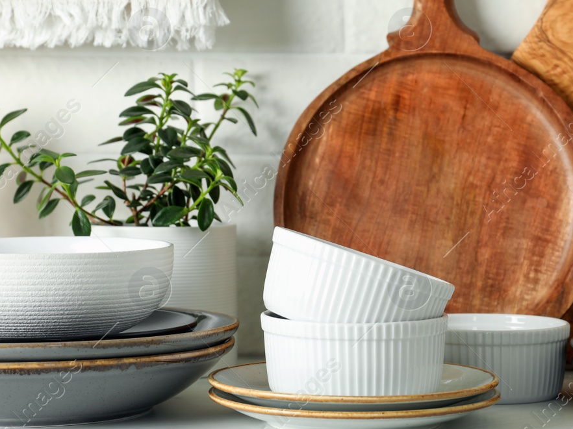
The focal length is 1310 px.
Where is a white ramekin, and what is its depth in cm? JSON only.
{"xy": [345, 285], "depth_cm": 72.0}
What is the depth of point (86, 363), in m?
0.721
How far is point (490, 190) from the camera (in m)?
0.974
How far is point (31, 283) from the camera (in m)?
0.732
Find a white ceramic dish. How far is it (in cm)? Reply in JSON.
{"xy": [354, 417], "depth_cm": 71.1}
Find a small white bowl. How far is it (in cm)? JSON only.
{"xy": [32, 285], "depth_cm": 73.2}
